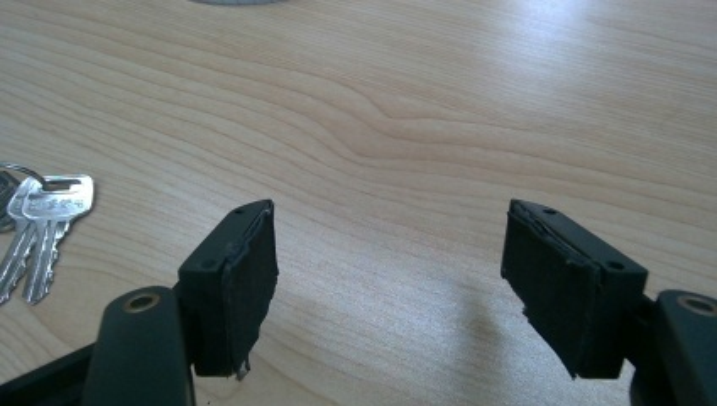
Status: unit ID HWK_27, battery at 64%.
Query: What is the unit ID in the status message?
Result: The unit ID is HWK_27.
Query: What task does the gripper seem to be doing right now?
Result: The gripper is open and empty above the surface, so it's not clear what task is under way, though it may be about to pick something up.
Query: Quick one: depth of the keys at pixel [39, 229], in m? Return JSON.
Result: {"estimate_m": 0.139}
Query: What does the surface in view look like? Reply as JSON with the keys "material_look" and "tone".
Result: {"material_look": "wood grain", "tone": "light brown"}
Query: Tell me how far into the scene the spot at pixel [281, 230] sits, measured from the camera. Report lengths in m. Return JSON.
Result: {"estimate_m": 0.138}
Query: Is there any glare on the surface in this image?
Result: Yes, there is a bright patch of reflected light toward the upper right.
